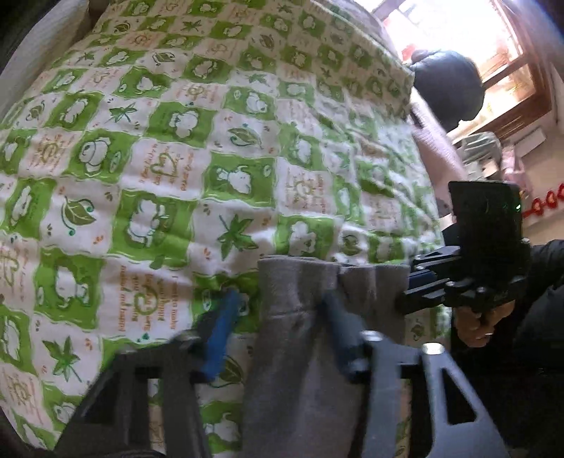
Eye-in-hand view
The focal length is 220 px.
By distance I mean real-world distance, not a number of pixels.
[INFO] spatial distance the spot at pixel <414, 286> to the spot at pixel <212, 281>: 0.152 metres
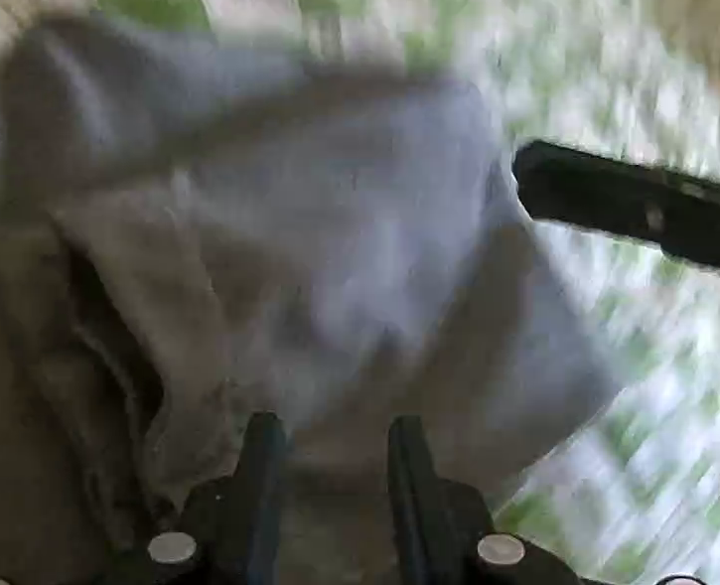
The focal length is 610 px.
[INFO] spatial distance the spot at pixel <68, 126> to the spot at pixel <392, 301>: 0.111 metres
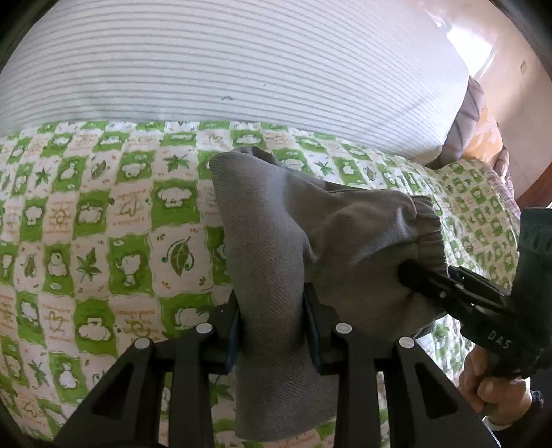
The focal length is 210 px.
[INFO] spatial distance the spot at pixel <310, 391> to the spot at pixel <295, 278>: 0.064 metres
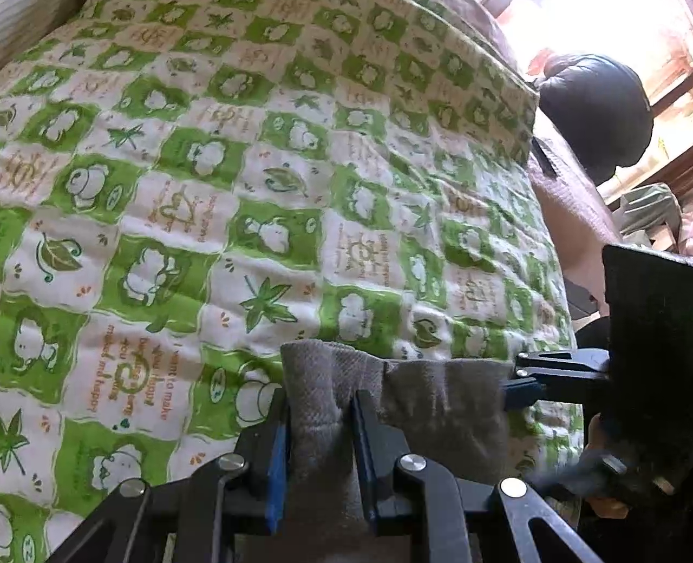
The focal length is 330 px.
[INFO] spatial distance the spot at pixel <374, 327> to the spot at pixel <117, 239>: 0.129 metres
